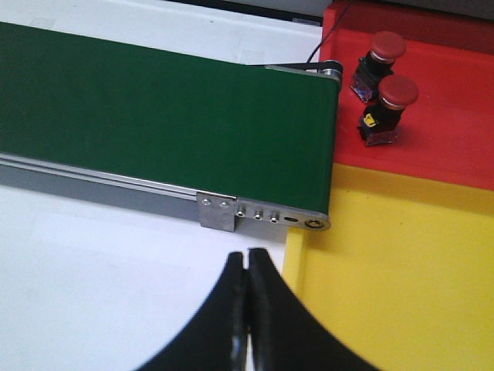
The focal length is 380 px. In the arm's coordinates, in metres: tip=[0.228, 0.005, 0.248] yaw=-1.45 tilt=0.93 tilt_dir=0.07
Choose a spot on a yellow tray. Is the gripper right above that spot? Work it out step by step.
Yellow tray: at (402, 270)
Where the gripper would land: (237, 370)
Error right in the image: about 0.155 m
Error up in the image: about 0.083 m
Image right, in the arm's axes = (cos(yaw), sin(yaw)) = (cos(-1.45), sin(-1.45)) = (0.121, -0.993)
Image up, in the arm's axes = (-sin(yaw), cos(yaw)) = (0.993, 0.121)
Move = error right * image right + error up * image up = 0.155 * (0.121, -0.993) + 0.083 * (0.993, 0.121) = (0.101, -0.144) m
Target = tip + move = (0.228, 0.005) + (0.101, -0.144) = (0.329, -0.139) m
Distance to move = sqrt(0.101^2 + (-0.144)^2) = 0.176 m
Lined up (within 0.02 m)? 0.176 >= 0.02, so no
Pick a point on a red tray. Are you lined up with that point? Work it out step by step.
Red tray: at (448, 131)
Where the gripper would land: (237, 370)
Error right in the image: about 0.246 m
Error up in the image: about 0.247 m
Image right, in the arm's axes = (cos(yaw), sin(yaw)) = (cos(-1.45), sin(-1.45)) = (0.121, -0.993)
Image up, in the arm's axes = (-sin(yaw), cos(yaw)) = (0.993, 0.121)
Move = error right * image right + error up * image up = 0.246 * (0.121, -0.993) + 0.247 * (0.993, 0.121) = (0.275, -0.214) m
Target = tip + move = (0.228, 0.005) + (0.275, -0.214) = (0.503, -0.209) m
Distance to move = sqrt(0.275^2 + (-0.214)^2) = 0.348 m
Lined up (within 0.02 m)? 0.348 >= 0.02, so no
